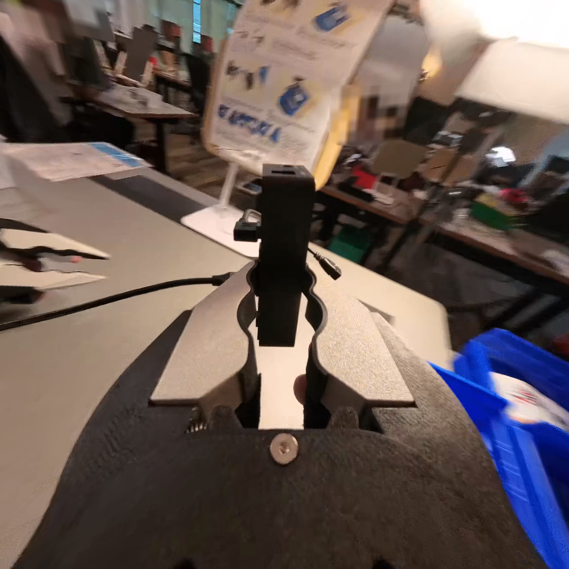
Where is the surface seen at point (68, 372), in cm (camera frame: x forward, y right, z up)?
(29.8, -26.9, -10.9)

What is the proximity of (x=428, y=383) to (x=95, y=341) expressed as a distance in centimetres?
40.7

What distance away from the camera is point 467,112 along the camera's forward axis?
1.203 m

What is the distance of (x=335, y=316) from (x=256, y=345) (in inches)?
12.68

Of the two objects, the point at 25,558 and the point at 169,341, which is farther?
the point at 169,341

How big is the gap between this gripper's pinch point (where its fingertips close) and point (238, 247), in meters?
0.443

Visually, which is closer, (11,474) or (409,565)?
(409,565)

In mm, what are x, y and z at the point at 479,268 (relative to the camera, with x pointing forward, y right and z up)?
(3033, 2476, 198)

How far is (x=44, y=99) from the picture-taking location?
1.636 meters

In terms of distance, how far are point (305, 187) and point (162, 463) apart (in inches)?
3.99

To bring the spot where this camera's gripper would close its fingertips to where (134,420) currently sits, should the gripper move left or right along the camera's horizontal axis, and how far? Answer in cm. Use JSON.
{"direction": "left", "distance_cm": 3.5}

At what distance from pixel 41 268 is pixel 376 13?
706 millimetres

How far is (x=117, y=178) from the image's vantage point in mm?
681

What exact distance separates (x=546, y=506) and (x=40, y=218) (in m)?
0.863

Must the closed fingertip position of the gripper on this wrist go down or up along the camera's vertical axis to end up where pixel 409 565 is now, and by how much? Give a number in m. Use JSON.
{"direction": "down", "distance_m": 0.058}

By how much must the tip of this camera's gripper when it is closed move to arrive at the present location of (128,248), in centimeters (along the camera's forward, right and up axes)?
(33.2, -31.6, 6.0)

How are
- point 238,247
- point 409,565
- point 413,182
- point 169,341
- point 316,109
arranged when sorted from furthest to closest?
point 413,182, point 238,247, point 316,109, point 169,341, point 409,565

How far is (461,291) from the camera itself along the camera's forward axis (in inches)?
97.56

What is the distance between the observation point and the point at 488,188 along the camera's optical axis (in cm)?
271.2

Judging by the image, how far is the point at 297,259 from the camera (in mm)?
121

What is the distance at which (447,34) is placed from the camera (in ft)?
1.078

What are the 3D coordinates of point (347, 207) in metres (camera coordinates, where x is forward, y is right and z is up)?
(1.698, 0.448, 0.545)

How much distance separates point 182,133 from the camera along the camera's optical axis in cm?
408.3

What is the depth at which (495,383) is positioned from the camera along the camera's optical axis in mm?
489

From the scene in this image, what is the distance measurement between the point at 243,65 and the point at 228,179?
23.3 centimetres

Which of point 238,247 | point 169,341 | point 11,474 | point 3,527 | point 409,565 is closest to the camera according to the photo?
point 409,565

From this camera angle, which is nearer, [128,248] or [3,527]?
[3,527]
